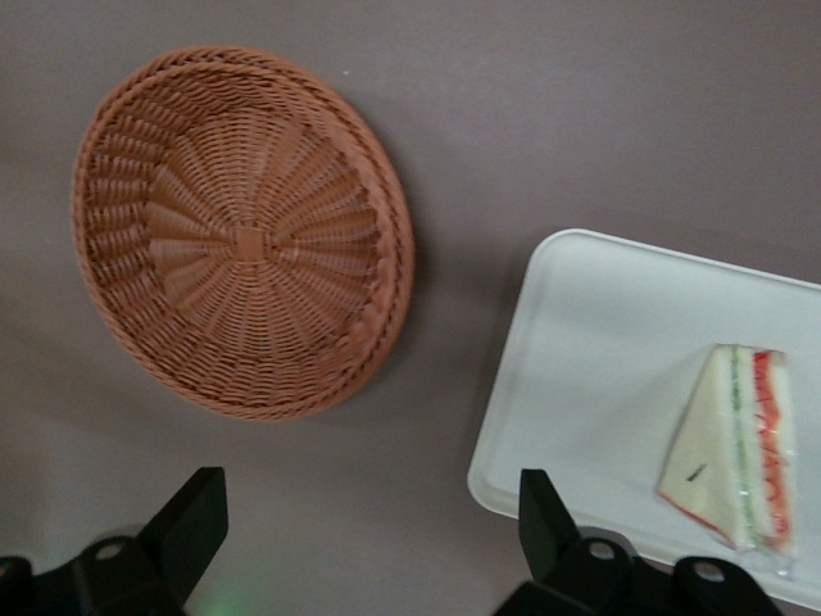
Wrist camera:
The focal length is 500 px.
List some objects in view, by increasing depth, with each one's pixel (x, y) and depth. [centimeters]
1. wrapped sandwich: [730, 466], 35.2 cm
2. white plastic tray: [609, 339], 40.2 cm
3. brown wicker basket: [241, 231], 42.7 cm

